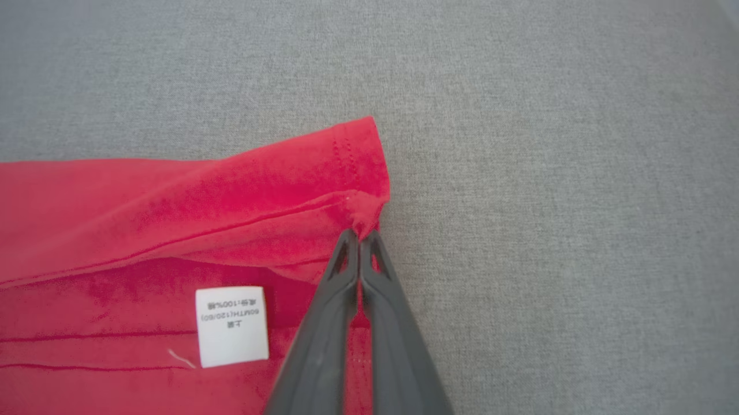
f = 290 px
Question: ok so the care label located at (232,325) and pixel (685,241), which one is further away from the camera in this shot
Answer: Pixel (685,241)

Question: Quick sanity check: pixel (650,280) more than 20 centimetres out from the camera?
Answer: No

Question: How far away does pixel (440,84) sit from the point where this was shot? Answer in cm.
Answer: Approximately 16 centimetres

